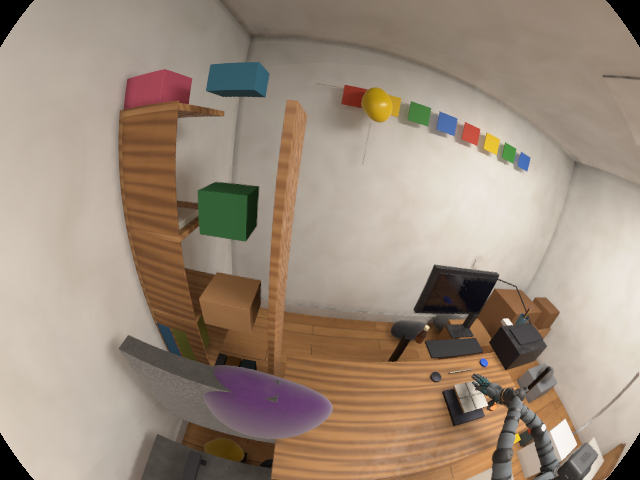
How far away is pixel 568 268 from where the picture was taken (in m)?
1.584

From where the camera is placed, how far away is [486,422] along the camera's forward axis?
66.2 centimetres

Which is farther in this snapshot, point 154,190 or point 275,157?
point 275,157

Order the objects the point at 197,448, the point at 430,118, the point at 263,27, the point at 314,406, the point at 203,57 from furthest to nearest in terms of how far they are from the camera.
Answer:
the point at 430,118
the point at 263,27
the point at 197,448
the point at 203,57
the point at 314,406

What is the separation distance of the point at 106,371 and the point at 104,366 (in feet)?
0.089

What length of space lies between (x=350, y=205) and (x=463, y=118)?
1.312m

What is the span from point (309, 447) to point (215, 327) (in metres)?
0.975

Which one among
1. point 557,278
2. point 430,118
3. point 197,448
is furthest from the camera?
point 557,278

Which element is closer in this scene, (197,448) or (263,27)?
(197,448)

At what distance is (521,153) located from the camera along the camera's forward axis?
4.817 ft

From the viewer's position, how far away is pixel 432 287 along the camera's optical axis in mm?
1179

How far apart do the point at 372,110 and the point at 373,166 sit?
518 mm

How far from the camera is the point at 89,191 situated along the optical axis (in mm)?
434

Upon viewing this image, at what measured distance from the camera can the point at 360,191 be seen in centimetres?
180.9

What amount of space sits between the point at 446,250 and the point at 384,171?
1051mm

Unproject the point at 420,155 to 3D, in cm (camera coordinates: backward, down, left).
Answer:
(-165.6, -70.3, -83.6)

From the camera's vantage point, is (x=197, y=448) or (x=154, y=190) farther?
(x=197, y=448)

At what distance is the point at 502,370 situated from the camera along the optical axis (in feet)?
3.170

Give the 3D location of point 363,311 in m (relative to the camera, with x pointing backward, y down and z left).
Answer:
(-2.362, 0.786, -0.478)

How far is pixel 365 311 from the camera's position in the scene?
93.12 inches

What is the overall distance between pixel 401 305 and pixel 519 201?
1.821 metres

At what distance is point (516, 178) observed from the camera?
1.664 metres

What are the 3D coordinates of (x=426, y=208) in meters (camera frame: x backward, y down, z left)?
(-1.854, -0.283, -0.956)
